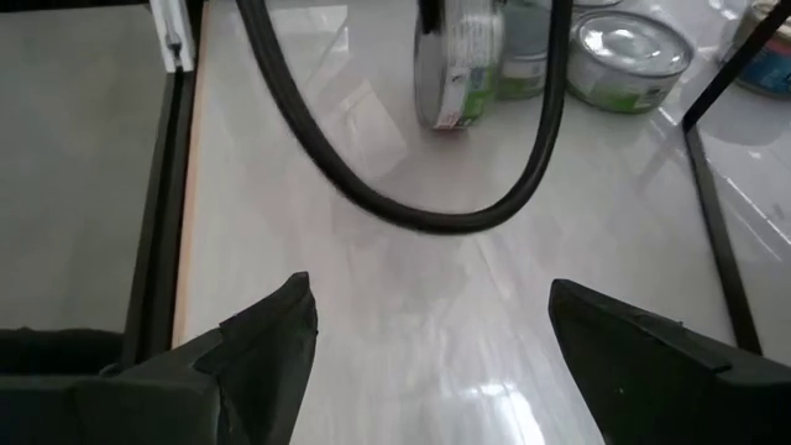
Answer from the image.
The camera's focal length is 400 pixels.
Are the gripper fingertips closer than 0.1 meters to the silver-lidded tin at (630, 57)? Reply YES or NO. NO
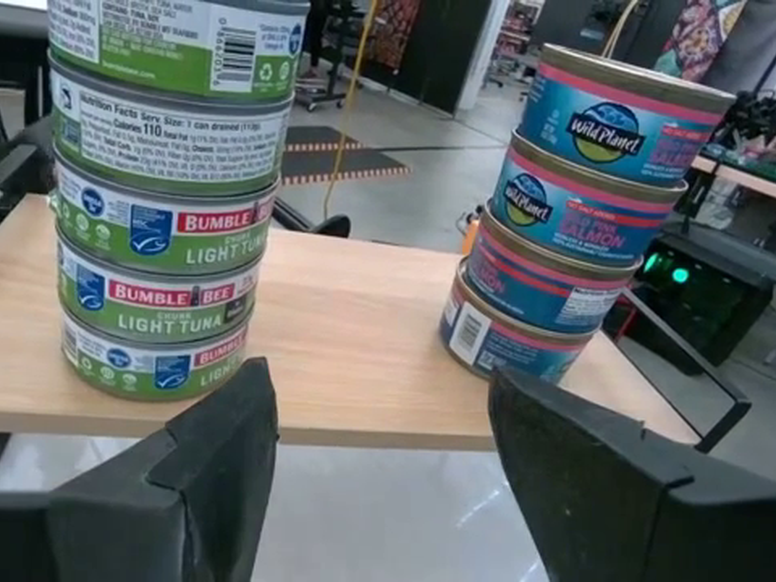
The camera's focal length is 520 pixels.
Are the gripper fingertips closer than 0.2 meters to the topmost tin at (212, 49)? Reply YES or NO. YES
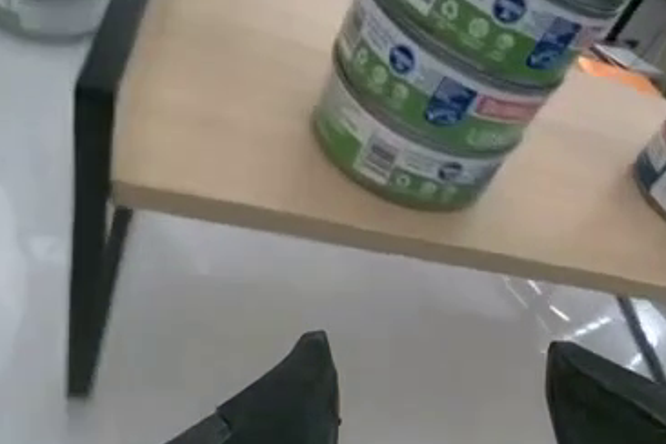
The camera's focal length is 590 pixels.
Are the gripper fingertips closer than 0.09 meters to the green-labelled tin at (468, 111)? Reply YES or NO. NO
